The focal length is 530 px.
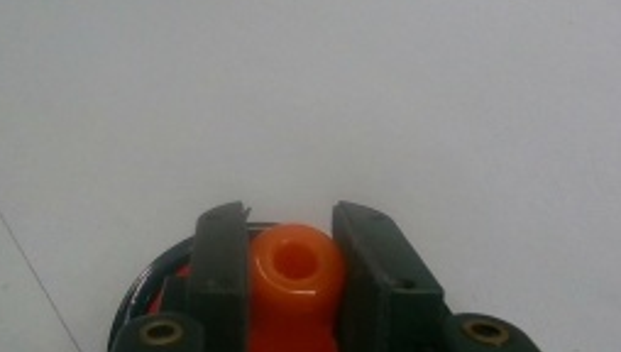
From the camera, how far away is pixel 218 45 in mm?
211

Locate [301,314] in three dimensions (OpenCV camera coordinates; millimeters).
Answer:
(-2, 23, 88)

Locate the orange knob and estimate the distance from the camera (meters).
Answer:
(294,282), 0.090 meters

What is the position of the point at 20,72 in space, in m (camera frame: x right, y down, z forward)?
(-0.108, -0.039, 0.189)

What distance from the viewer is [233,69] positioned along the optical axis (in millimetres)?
202

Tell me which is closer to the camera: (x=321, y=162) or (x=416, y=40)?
(x=321, y=162)

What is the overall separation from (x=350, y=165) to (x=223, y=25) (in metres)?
0.089

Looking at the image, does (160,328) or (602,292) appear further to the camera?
(602,292)

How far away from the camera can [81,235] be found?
0.144m

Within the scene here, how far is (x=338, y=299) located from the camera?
0.091 meters

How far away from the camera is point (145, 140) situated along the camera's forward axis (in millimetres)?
172

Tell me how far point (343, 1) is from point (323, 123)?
0.263ft

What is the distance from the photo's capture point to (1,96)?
18.0 centimetres

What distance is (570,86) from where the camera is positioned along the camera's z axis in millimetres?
214

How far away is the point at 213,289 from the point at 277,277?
18mm

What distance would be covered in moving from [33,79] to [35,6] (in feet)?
0.166

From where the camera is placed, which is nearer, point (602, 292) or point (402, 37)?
point (602, 292)

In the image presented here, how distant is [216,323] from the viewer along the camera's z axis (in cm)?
7.3
